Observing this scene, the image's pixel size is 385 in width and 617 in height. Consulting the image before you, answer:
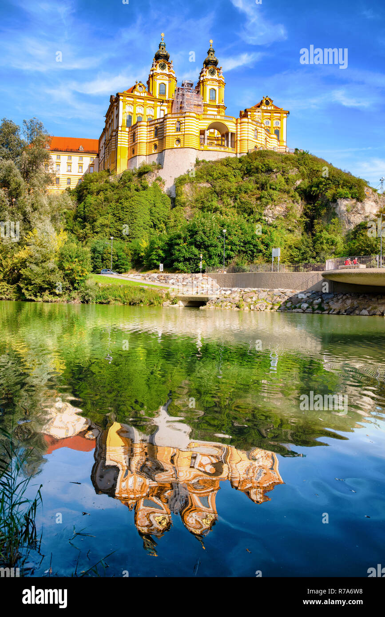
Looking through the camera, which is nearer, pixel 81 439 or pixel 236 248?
pixel 81 439

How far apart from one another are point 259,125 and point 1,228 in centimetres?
4671

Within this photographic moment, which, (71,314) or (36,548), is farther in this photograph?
(71,314)

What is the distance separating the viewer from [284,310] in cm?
3353

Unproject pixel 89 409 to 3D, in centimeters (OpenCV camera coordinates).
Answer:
(-148, 145, 600)

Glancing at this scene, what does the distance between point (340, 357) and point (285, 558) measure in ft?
27.9

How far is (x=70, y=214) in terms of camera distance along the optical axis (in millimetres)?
64812

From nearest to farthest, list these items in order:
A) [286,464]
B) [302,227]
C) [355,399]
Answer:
[286,464]
[355,399]
[302,227]

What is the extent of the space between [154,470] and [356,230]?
49243 millimetres

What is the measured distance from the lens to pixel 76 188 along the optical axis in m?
71.4

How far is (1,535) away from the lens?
2818 mm

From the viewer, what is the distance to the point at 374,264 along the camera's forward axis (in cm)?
2902

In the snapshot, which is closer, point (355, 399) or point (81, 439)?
point (81, 439)

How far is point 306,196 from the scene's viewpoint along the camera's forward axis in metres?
57.8

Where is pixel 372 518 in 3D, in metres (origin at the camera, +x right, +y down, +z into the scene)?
(1.44, 1.68, 3.34)

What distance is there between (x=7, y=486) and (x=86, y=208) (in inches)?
2488

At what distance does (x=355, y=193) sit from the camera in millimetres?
52188

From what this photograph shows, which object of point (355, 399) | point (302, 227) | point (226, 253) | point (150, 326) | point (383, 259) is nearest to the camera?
point (355, 399)

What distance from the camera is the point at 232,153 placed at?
210 feet

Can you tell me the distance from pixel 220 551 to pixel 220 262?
43.7 metres

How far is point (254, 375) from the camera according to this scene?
27.9 feet

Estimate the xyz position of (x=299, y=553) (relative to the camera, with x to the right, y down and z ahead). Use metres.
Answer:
(0.74, 1.69, 2.90)
